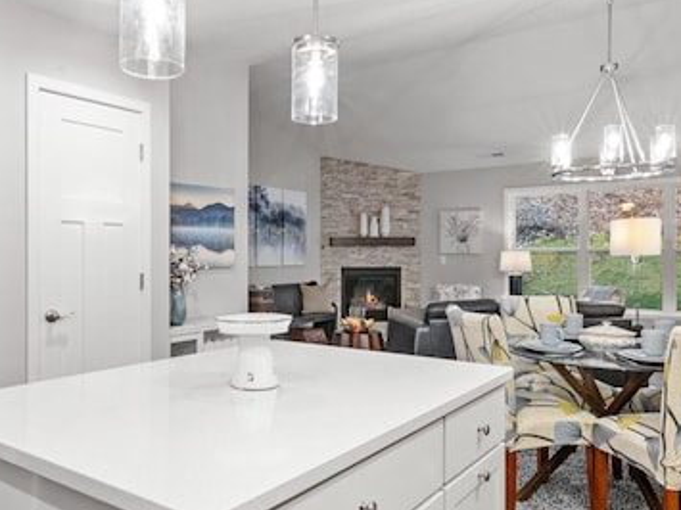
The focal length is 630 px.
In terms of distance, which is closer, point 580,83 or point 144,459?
point 144,459

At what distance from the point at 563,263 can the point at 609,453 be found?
5587 mm

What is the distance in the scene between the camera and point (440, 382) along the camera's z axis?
1783 mm

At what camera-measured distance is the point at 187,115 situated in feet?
13.0

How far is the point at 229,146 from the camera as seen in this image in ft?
13.8

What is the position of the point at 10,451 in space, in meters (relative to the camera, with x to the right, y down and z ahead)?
(-0.62, 0.37, 1.14)

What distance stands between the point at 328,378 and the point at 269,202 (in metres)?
5.19

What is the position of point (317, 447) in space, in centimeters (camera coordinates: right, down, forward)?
(-5, 35, 117)

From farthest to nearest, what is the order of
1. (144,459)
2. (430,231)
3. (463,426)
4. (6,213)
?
1. (430,231)
2. (6,213)
3. (463,426)
4. (144,459)

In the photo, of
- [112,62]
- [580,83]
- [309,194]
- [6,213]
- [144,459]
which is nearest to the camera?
[144,459]

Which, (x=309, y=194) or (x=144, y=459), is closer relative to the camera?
(x=144, y=459)

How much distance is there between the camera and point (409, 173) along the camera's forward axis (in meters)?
8.98

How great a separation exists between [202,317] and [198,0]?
1987 millimetres

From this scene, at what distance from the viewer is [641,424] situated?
2770 millimetres

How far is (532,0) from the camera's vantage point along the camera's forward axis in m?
3.60

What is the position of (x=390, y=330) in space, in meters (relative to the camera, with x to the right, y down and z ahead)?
(0.41, 0.64, 5.41)

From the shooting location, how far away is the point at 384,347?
6.65 m

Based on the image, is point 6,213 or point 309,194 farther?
point 309,194

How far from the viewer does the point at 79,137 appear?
10.3 feet

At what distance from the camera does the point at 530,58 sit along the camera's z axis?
17.6 ft

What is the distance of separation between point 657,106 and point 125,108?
16.1 ft

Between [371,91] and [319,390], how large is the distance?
4.90m

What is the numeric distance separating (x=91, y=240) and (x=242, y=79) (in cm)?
169
